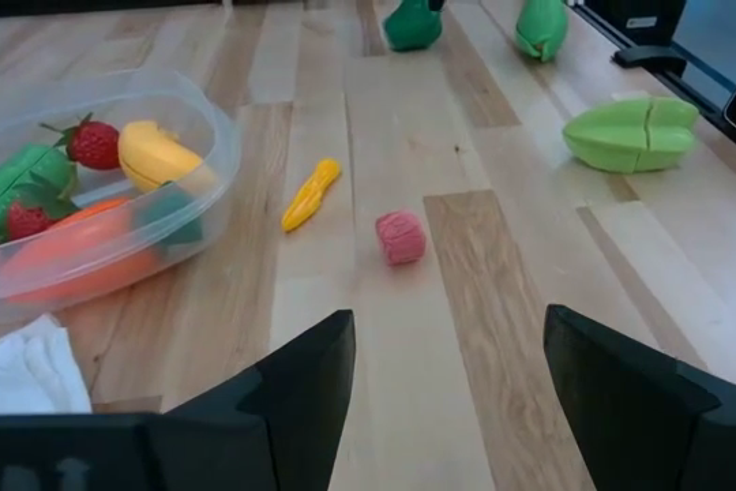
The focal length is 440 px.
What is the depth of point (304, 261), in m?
0.25
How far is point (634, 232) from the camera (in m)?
0.26
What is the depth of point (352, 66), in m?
0.43
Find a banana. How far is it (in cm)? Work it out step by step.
Location: (158, 161)
Edge pixels: (139, 189), (179, 143)
Span in the image = sqrt((179 - 139)^2 + (189 - 143)^2) = 61 px
Actual span: about 3.6 cm
Depth = focal length * actual span / span in the image = 440 * 3.6 / 61 = 26.0 cm
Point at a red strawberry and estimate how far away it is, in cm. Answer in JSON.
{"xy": [89, 138], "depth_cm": 28.6}
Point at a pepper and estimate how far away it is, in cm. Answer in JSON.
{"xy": [303, 206], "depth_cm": 26.9}
